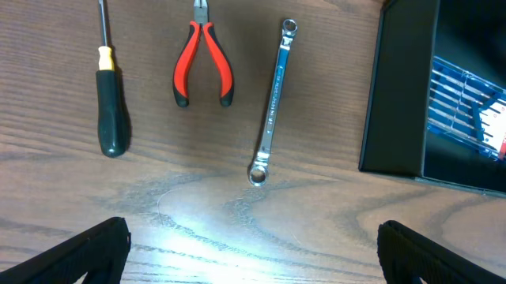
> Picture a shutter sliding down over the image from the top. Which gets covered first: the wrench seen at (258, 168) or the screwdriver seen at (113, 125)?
The screwdriver
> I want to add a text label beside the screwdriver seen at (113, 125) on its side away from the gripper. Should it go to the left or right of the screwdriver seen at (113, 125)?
Left
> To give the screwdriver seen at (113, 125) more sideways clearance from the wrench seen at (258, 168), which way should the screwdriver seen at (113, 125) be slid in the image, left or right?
Left
